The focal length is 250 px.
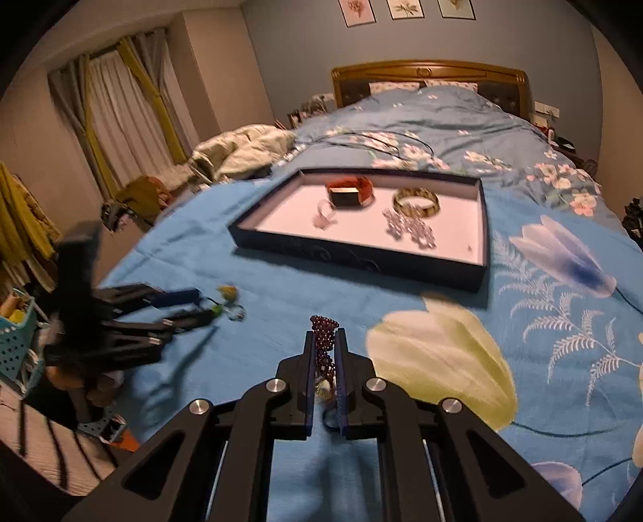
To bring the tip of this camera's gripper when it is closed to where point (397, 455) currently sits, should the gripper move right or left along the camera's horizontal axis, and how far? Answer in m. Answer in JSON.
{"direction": "right", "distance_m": 0.018}

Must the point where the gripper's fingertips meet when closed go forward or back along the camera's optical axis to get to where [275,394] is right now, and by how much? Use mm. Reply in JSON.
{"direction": "back", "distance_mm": 56}

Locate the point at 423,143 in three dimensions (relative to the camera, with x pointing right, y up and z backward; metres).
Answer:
(0.381, 0.513, -0.781)

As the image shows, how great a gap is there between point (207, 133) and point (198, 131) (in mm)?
167

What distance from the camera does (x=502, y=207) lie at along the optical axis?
254 mm

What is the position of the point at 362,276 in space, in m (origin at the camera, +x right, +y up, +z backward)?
(0.037, 0.002, -0.230)

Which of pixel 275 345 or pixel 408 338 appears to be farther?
pixel 275 345

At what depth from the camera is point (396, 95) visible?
145.9cm

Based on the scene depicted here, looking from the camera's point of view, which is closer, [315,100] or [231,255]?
[231,255]

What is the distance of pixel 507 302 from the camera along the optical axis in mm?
169

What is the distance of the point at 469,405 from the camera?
123 mm

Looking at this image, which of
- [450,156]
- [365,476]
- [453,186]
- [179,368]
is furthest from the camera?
[450,156]

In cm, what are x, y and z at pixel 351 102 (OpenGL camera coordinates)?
(27.7, 169.7, -192.4)

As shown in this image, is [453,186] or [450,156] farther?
[450,156]

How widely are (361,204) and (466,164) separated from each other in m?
0.565

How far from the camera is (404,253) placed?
195 mm

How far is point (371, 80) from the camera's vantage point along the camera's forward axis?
1664 millimetres

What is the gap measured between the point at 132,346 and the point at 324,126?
150.4cm

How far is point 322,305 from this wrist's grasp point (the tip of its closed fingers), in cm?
8.7

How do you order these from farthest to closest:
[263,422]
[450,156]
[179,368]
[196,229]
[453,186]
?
1. [450,156]
2. [196,229]
3. [453,186]
4. [179,368]
5. [263,422]

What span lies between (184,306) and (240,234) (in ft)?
0.369

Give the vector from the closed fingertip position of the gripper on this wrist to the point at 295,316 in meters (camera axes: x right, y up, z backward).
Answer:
(-0.025, 0.003, -0.084)

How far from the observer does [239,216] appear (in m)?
0.316

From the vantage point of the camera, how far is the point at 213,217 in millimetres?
401

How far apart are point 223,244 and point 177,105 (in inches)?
107.53

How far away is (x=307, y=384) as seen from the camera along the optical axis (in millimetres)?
83

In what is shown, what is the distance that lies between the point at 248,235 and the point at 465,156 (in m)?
0.798
